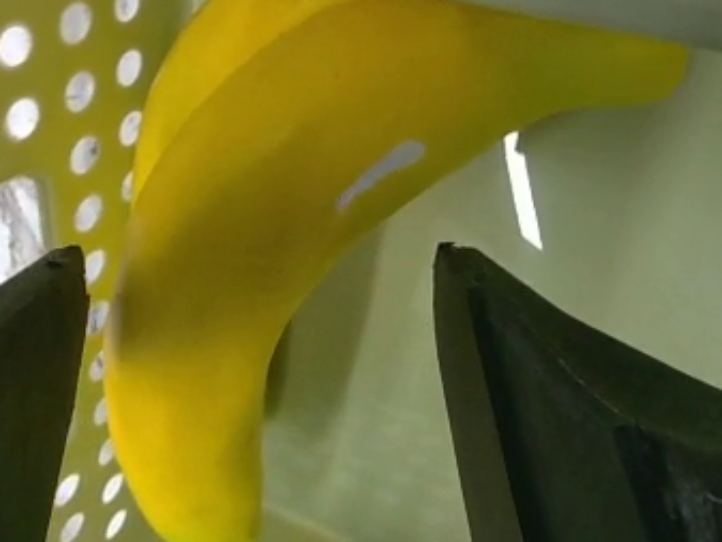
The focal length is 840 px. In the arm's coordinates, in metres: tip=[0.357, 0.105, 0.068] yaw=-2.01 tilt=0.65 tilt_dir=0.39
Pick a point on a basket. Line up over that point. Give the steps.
Basket: at (3, 5)
Going straight down, the gripper lands at: (265, 272)
Offset right in the picture ~ -0.049 m
Offset up in the picture ~ 0.043 m
Picture right, in the arm's axes = (cos(yaw), sin(yaw)) = (cos(-2.01), sin(-2.01)) = (-0.425, -0.905)
Picture up, in the arm's axes = (-sin(yaw), cos(yaw)) = (0.905, -0.425)
Move = offset right * picture right + offset up * picture up = -0.049 * (-0.425, -0.905) + 0.043 * (0.905, -0.425) = (0.060, 0.026) m
Goal = tip + move = (0.357, 0.105) + (0.060, 0.026) = (0.417, 0.131) m
Distance to move = sqrt(0.060**2 + 0.026**2) = 0.065 m
Lined up before the move (within 0.02 m)? 0.065 >= 0.02, so no
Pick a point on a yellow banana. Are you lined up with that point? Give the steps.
Yellow banana: at (318, 97)
Going straight down, the gripper lands at: (265, 272)
Offset right in the picture ~ 0.014 m
Offset up in the picture ~ 0.038 m
Picture right, in the arm's axes = (cos(yaw), sin(yaw)) = (cos(-2.01), sin(-2.01)) = (-0.425, -0.905)
Picture up, in the arm's axes = (-sin(yaw), cos(yaw)) = (0.905, -0.425)
Move = offset right * picture right + offset up * picture up = 0.014 * (-0.425, -0.905) + 0.038 * (0.905, -0.425) = (0.028, -0.029) m
Goal = tip + move = (0.357, 0.105) + (0.028, -0.029) = (0.385, 0.076) m
Distance to move = sqrt(0.028**2 + (-0.029)**2) = 0.040 m
Lined up (within 0.02 m)? 0.040 >= 0.02, so no
